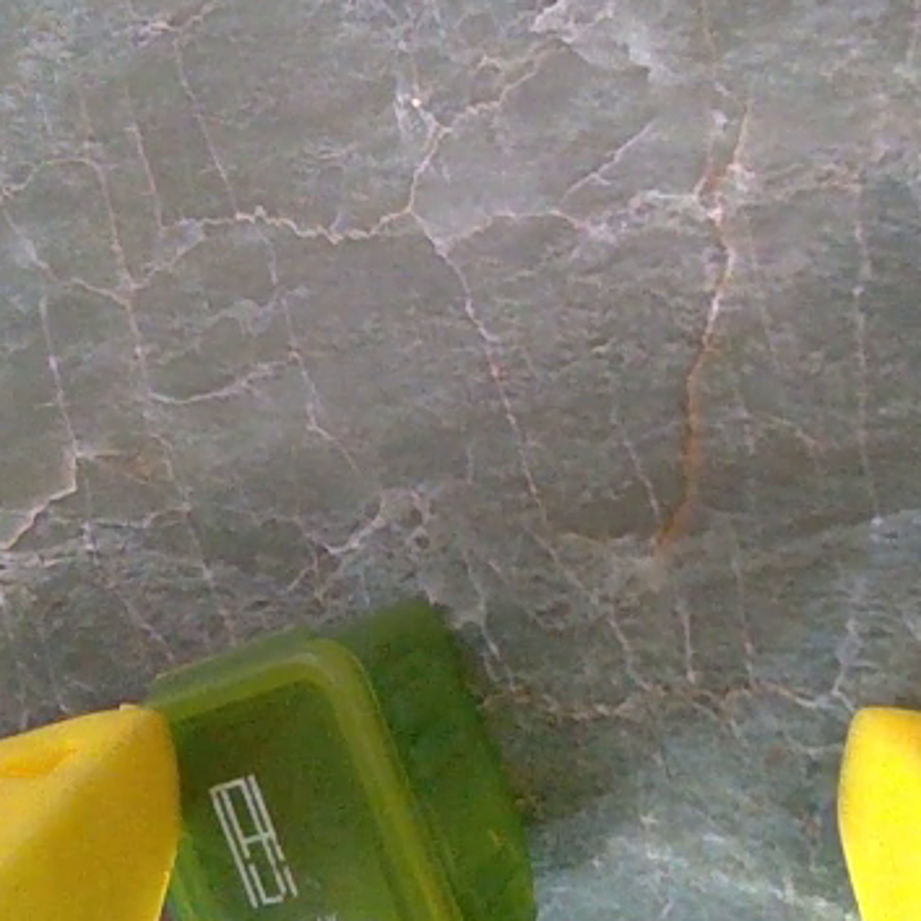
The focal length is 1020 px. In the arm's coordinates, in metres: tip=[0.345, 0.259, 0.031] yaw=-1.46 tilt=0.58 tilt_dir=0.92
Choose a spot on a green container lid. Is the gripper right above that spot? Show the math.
Green container lid: at (352, 862)
Going straight down, the gripper lands at: (562, 706)
Offset right in the picture ≈ -0.010 m
Offset up in the picture ≈ -0.007 m
Picture right, in the arm's axes = (cos(yaw), sin(yaw)) = (cos(-1.46), sin(-1.46)) = (0.111, -0.994)
Picture up, in the arm's axes = (-sin(yaw), cos(yaw)) = (0.994, 0.111)
Move = offset right × picture right + offset up × picture up = -0.010 × (0.111, -0.994) + (-0.007) × (0.994, 0.111) = (-0.008, 0.009) m
New position = tip + move = (0.345, 0.259) + (-0.008, 0.009) = (0.337, 0.268) m
Length of the move = √((-0.008)² + 0.009²) = 0.012 m
Lined up (within 0.02 m)? 0.012 < 0.02, so yes
